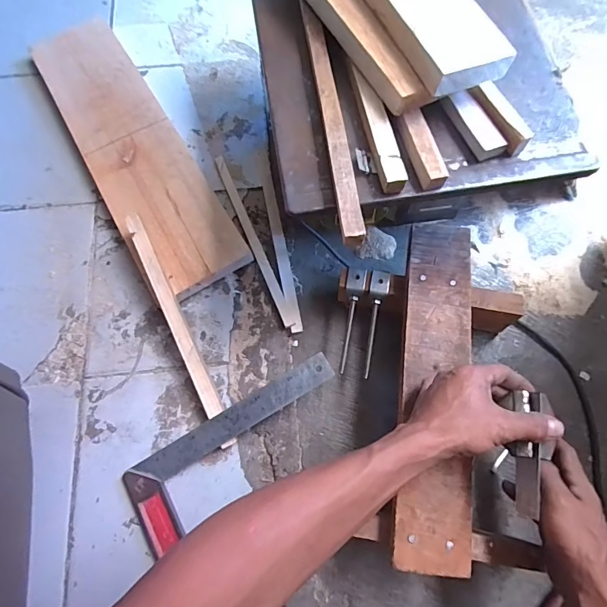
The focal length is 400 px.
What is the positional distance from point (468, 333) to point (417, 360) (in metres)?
0.07

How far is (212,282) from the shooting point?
0.62 m

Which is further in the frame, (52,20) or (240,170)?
(52,20)

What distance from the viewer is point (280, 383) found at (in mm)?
533

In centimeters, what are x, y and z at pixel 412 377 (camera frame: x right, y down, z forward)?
(13.0, 8.8, 47.6)

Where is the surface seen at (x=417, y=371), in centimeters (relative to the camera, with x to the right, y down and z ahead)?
(13.7, 8.2, 47.8)

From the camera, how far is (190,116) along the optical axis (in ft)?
2.42

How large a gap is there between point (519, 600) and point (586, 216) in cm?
57.5

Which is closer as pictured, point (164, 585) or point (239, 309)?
point (164, 585)

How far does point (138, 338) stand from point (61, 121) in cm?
43.9

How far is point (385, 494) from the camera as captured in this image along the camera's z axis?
0.32m

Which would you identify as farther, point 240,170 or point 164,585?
point 240,170

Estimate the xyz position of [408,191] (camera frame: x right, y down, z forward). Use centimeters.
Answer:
(10.8, -11.5, 41.2)

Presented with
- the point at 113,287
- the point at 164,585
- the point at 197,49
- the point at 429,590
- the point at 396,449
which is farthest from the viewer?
the point at 197,49

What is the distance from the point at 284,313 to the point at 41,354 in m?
0.36

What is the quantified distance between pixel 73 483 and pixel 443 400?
0.48m

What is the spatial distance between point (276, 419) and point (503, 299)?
0.35 meters

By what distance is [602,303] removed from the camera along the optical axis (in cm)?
62.2

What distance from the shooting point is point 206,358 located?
0.58 metres

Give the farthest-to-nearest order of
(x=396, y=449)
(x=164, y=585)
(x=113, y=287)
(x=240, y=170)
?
(x=240, y=170) → (x=113, y=287) → (x=396, y=449) → (x=164, y=585)

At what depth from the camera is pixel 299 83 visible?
0.47 metres

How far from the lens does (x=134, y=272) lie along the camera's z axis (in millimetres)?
619

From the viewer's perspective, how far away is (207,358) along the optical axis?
58.4 centimetres
